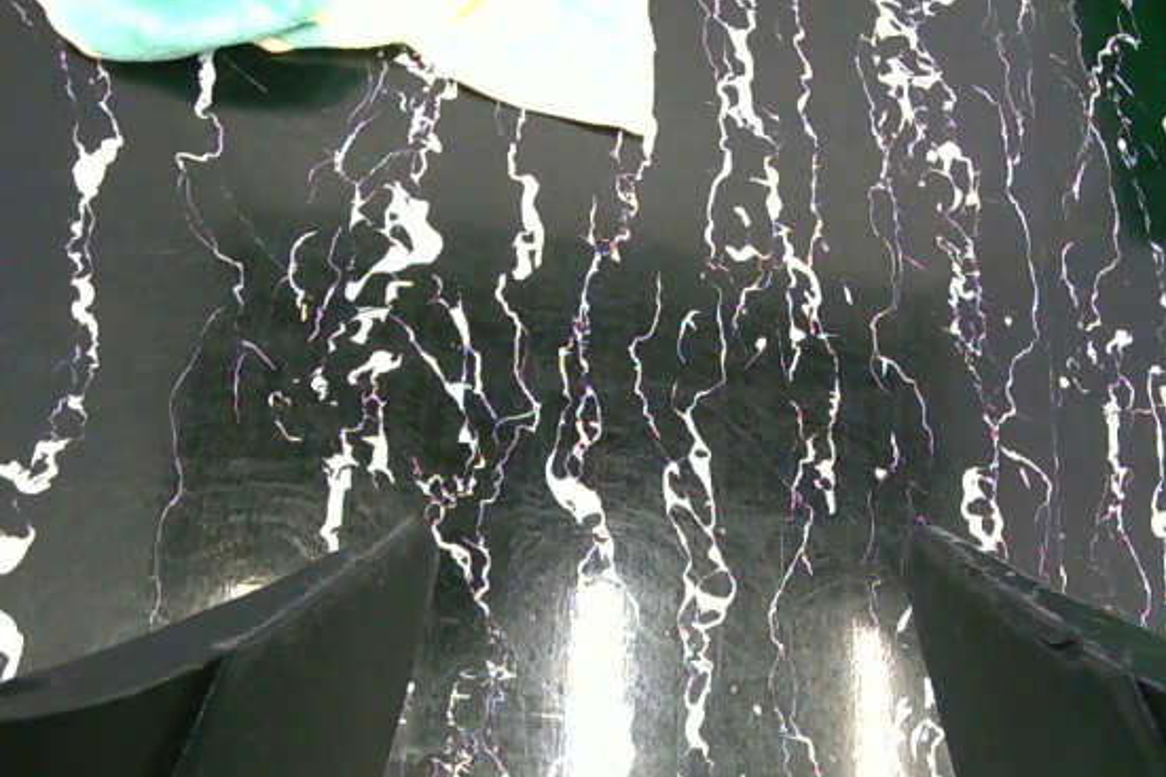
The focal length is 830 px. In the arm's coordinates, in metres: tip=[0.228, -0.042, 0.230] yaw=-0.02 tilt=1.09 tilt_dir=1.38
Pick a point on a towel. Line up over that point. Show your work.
Towel: pixel (523, 9)
Where the gripper would land: (513, 570)
Offset right in the picture ≈ -0.012 m
Offset up in the picture ≈ 0.260 m
Picture right, in the arm's axes = (cos(yaw), sin(yaw)) = (cos(-0.02), sin(-0.02)) = (1.000, -0.020)
Picture up, in the arm's axes = (-sin(yaw), cos(yaw)) = (0.020, 1.000)
Move = offset right × picture right + offset up × picture up = -0.012 × (1.000, -0.020) + 0.260 × (0.020, 1.000) = (-0.007, 0.260) m
Goal = tip + move = (0.228, -0.042) + (-0.007, 0.260) = (0.221, 0.218) m
Distance to move = √((-0.007)² + 0.260²) = 0.260 m
Lined up before the move (within 0.02 m)? 0.260 ≥ 0.02, so no
